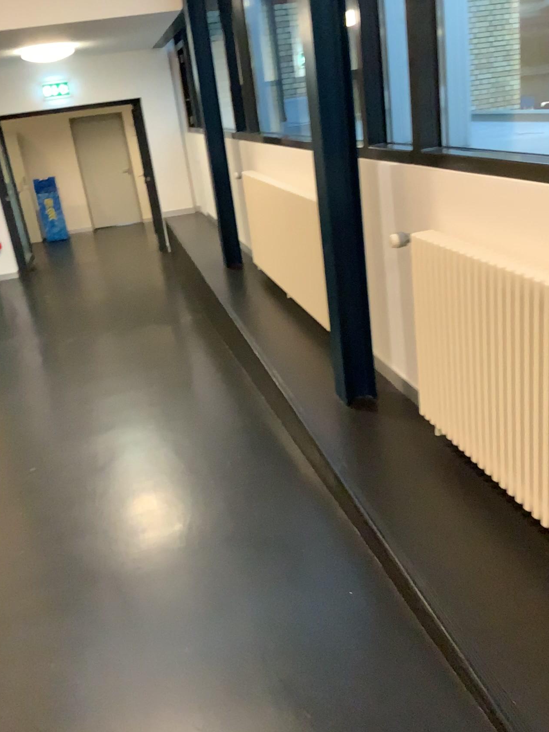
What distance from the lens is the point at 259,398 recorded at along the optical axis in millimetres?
4057

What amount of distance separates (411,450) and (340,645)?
0.96 metres

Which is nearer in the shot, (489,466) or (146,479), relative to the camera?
(489,466)

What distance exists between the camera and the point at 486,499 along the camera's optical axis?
7.84ft

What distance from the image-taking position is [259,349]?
4189 mm

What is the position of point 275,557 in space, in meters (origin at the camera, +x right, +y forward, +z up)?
(0.00, 2.47, -0.68)

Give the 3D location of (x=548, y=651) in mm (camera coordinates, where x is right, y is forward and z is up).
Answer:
(686, 1751, -715)

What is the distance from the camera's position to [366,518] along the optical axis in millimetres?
2416

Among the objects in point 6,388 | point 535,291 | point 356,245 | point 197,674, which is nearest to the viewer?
point 535,291

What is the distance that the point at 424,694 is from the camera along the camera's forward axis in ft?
5.85

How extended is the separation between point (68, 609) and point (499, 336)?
1665 millimetres

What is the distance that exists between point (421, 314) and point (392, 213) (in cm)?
61

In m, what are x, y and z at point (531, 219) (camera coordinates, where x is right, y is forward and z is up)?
(0.75, 1.99, 0.42)

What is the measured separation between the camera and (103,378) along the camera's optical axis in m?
4.88

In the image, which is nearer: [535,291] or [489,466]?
[535,291]

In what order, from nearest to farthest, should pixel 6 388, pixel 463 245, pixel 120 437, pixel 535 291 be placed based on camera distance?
pixel 535 291
pixel 463 245
pixel 120 437
pixel 6 388

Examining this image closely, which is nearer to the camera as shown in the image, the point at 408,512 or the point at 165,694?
the point at 165,694

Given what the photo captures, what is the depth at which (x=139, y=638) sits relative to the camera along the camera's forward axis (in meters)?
2.16

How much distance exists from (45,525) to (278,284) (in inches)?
94.1

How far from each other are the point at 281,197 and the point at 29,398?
217cm

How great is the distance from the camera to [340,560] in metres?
2.40

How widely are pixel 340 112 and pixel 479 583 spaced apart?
1.88 metres

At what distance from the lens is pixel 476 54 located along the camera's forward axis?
255cm
